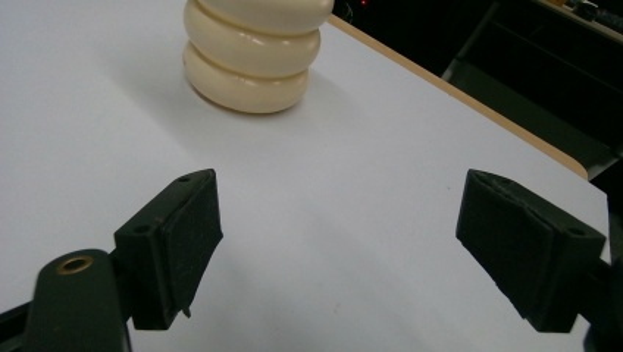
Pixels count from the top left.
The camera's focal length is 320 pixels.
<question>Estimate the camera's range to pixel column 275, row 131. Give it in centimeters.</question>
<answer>~24.9 centimeters.</answer>
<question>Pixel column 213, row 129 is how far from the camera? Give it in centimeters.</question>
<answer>~23.1 centimeters.</answer>
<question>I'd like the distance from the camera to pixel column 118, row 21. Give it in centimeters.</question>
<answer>~29.2 centimeters.</answer>
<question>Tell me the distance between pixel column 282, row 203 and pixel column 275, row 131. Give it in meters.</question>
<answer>~0.070 meters.</answer>
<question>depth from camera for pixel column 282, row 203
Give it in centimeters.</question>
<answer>~20.3 centimeters.</answer>
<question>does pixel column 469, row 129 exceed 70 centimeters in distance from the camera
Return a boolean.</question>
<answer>False</answer>
